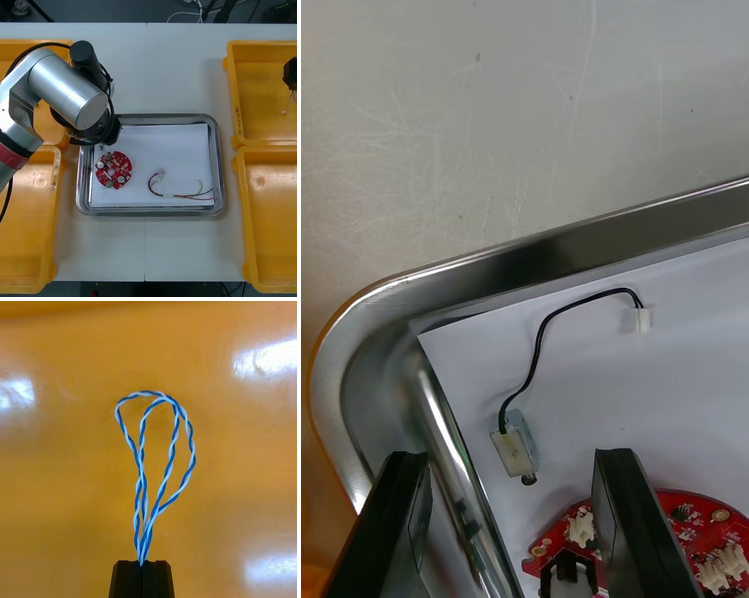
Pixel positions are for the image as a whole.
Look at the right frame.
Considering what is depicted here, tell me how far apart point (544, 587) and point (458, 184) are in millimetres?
154

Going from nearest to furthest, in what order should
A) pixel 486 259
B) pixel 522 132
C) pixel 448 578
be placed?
pixel 486 259
pixel 522 132
pixel 448 578

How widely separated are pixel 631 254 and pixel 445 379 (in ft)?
0.254

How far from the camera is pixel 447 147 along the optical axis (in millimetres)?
111

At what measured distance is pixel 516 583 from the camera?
6.12 inches

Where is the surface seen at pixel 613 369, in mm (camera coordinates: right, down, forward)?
(35, 28, 130)

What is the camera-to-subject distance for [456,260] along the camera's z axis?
91mm

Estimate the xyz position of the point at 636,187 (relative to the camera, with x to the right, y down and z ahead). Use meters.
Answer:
(0.038, -0.032, 0.115)

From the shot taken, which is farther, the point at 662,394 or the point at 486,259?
the point at 662,394

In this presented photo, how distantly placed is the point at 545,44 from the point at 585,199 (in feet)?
0.149

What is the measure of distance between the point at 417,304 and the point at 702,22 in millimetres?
113

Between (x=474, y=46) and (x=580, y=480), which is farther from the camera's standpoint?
(x=580, y=480)

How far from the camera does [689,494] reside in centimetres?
12.7

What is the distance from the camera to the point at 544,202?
11.6cm

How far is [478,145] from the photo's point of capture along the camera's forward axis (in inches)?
4.38

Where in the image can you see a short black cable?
(540, 340)

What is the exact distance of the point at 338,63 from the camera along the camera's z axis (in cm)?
10.5

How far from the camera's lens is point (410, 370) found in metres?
0.124
